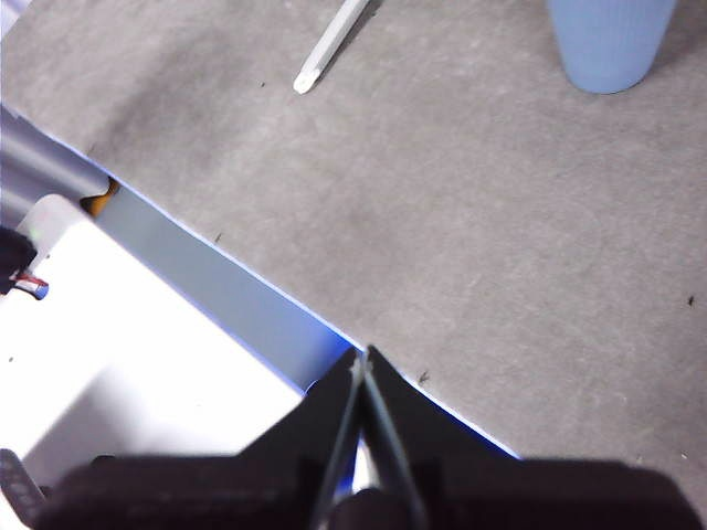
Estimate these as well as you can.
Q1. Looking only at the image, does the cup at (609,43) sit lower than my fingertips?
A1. No.

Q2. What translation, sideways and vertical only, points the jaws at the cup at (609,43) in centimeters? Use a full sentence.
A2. To face the cup at (609,43) head-on, the hand should translate 14.5cm right and 8.7cm up.

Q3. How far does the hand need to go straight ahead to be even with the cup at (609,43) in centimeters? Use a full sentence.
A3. The fingertips would draw even with the cup at (609,43) after a forward move of 20.4cm.

